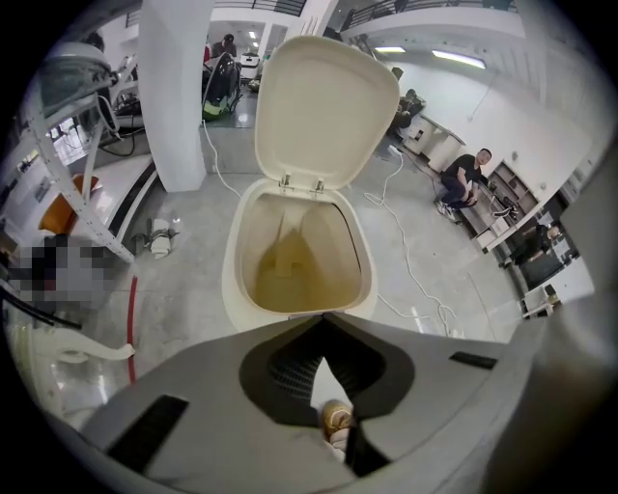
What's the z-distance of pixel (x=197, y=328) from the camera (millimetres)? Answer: Roughly 358 millimetres
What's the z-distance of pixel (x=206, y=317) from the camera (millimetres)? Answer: Roughly 386 millimetres
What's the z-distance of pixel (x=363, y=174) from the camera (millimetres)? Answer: Roughly 1050 millimetres
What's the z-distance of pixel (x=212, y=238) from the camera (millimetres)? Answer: Roughly 542 millimetres
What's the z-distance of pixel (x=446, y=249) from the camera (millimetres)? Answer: Roughly 1098 millimetres
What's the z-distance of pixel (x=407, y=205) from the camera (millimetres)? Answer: Roughly 1256 millimetres
